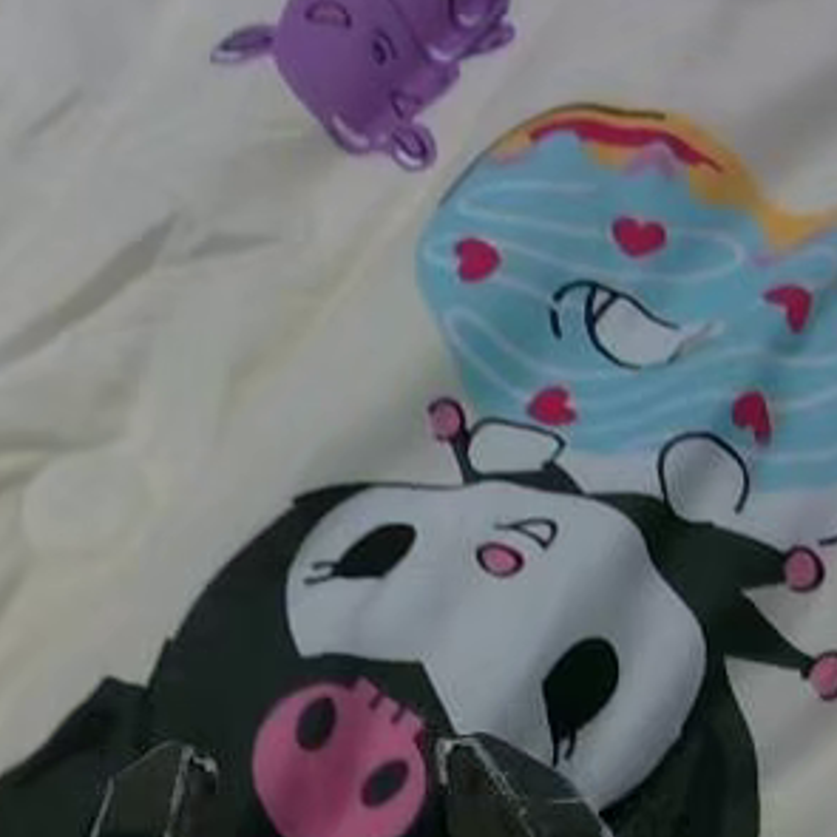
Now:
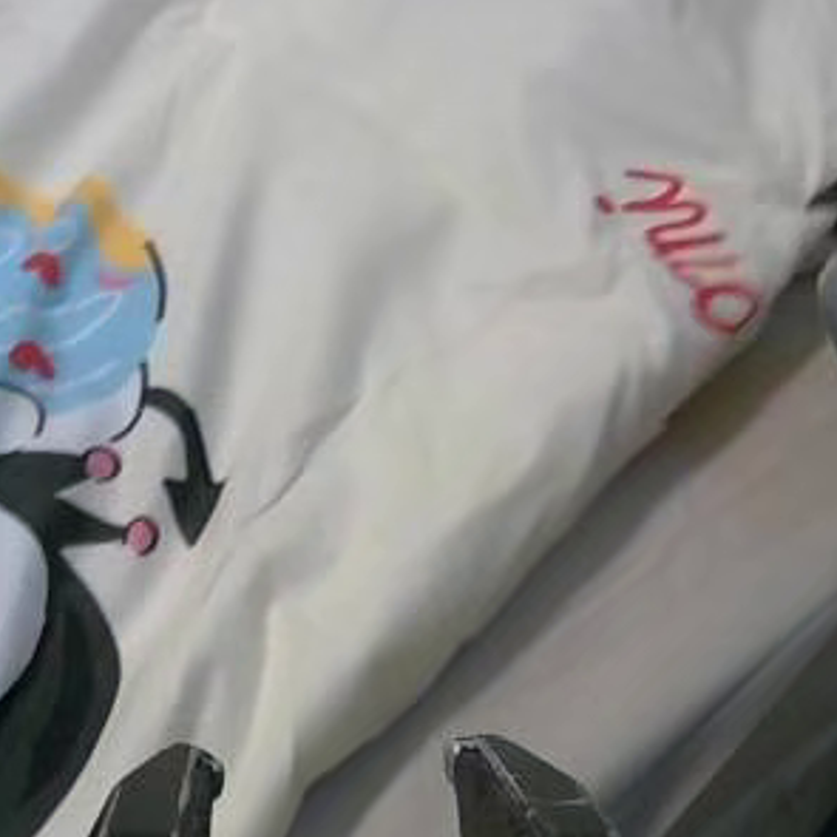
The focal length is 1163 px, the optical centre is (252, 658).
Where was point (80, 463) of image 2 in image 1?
[780, 561]
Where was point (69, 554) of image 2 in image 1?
[733, 667]
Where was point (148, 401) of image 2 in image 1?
out of view
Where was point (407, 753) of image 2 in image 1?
out of view
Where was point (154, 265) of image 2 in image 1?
out of view
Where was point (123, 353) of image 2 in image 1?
out of view
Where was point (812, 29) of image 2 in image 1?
out of view
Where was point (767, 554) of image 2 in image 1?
out of view
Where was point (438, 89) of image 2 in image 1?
out of view
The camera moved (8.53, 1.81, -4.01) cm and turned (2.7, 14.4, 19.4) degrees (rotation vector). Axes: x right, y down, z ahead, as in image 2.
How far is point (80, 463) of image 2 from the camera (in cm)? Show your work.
In image 1: (780, 561)
Lens distortion: small
Corrected for the turn = (780, 561) rotated by (-2.7, -14.4, -19.4) degrees = (414, 510)
Shift in x = 414 - 80 = 334 px
Pixels from centre = 414 - 252 = 162 px
Depth = (focal length · move right - pixels from centre · move ahead) / shift = (1163 · 8.53 - 162 · (-4.01)) / 334 = (9920.39 - (-649.62)) / 334 = 10570.01 / 334 = 31.6 cm
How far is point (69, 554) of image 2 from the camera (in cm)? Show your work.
In image 1: (733, 667)
Lens distortion: small
Corrected for the turn = (733, 667) rotated by (-2.7, -14.4, -19.4) degrees = (408, 616)
Shift in x = 408 - 69 = 339 px
Pixels from centre = 408 - 252 = 156 px
Depth = (focal length · move right - pixels from centre · move ahead) / shift = (1163 · 8.53 - 156 · (-4.01)) / 339 = (9920.39 - (-625.56)) / 339 = 10545.95 / 339 = 31.1 cm
